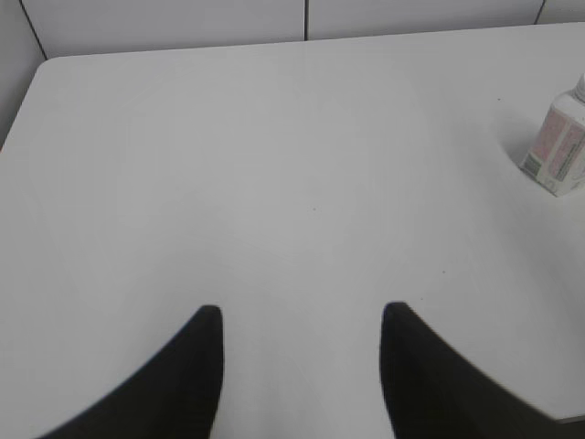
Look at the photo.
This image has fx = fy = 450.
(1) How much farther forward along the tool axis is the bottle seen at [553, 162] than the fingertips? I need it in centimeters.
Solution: 22.8 cm
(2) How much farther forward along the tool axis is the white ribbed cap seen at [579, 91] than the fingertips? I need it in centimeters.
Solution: 21.4 cm
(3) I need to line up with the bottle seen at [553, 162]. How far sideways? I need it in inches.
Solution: right 7.5 in
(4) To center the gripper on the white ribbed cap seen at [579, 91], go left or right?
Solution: right
